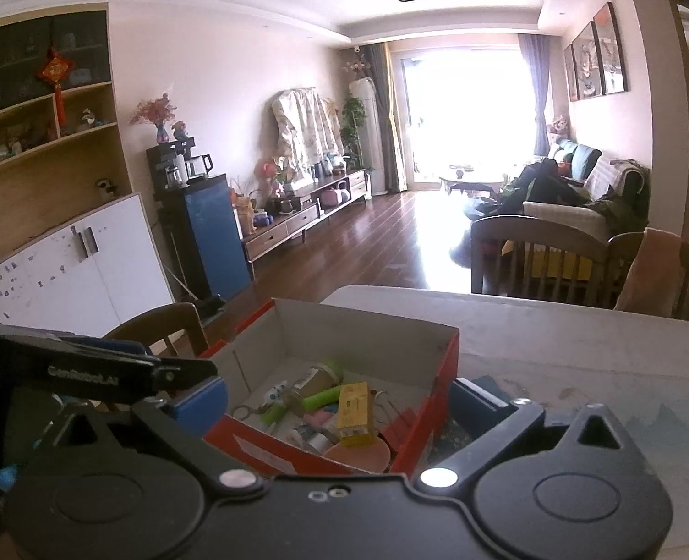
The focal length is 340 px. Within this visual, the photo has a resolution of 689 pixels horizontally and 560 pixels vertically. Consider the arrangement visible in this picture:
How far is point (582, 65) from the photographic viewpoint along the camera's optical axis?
2221 mm

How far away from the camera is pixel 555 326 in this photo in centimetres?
49.6

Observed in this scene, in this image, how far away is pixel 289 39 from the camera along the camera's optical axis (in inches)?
123.83

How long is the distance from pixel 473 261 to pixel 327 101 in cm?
361.8

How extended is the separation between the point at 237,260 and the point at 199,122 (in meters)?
1.210

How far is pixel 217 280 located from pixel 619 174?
2715 millimetres

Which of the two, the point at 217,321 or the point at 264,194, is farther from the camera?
the point at 264,194

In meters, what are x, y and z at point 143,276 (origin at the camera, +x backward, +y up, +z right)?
(-1.751, 0.037, -1.180)

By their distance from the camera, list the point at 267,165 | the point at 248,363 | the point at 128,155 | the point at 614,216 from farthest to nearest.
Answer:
the point at 267,165 > the point at 128,155 > the point at 614,216 > the point at 248,363

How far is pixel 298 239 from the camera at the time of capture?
3484mm

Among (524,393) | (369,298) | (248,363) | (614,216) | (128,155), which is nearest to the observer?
(524,393)

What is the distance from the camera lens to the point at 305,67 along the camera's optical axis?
3.493 m

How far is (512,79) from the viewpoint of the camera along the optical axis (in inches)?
140.53

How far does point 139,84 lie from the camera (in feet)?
5.886

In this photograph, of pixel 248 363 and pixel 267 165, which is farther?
pixel 267 165

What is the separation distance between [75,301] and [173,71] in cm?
183.3

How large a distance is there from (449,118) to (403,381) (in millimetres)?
4676

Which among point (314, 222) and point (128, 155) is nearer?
point (128, 155)

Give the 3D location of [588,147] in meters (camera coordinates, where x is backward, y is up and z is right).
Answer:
(-2.290, 1.218, 2.163)

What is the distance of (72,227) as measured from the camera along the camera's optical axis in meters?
1.325

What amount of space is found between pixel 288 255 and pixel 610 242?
2.697 meters

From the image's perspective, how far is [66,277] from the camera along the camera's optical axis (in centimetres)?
131.2

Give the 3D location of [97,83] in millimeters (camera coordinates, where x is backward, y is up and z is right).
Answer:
(-1332, 1173, -1412)
